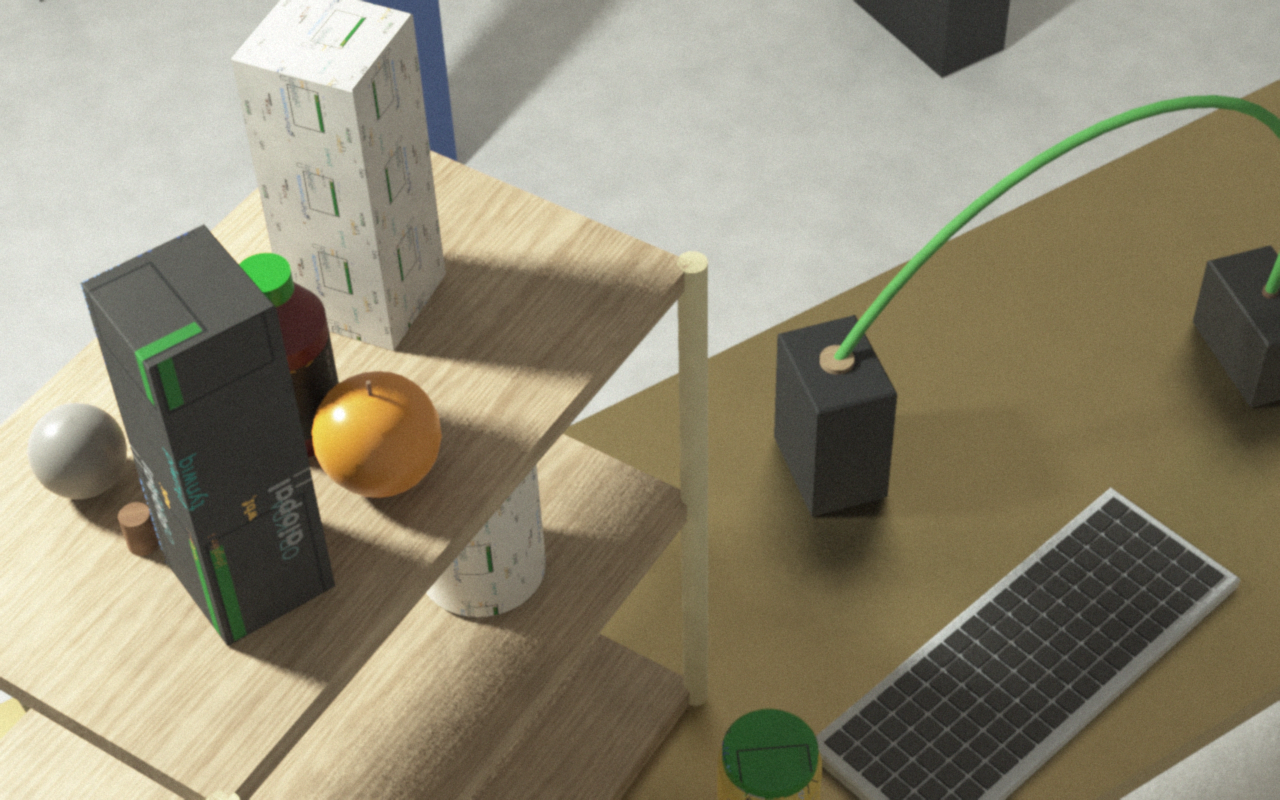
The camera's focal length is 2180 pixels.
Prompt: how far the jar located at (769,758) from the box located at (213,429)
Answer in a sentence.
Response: The estimated distance from the box located at (213,429) to the jar located at (769,758) is 0.61 m.

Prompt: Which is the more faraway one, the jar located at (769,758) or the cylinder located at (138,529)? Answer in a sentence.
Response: In terms of distance to the camera, between the jar located at (769,758) and the cylinder located at (138,529) the larger belongs to the jar.

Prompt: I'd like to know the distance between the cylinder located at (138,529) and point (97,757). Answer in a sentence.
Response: A straight line from the cylinder located at (138,529) to point (97,757) would be 0.26 m long.

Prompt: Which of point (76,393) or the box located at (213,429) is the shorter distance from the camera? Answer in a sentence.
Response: Between point (76,393) and the box located at (213,429), the lens is nearest to the box located at (213,429).

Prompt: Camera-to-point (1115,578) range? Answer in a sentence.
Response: Relative to the camera, point (1115,578) sits at a depth of 1.72 m.

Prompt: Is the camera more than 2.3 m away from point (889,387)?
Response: Nope

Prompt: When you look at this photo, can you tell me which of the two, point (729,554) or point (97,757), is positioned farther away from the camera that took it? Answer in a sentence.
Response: Comparing how far point (729,554) and point (97,757) are from the camera, the farther is point (729,554).

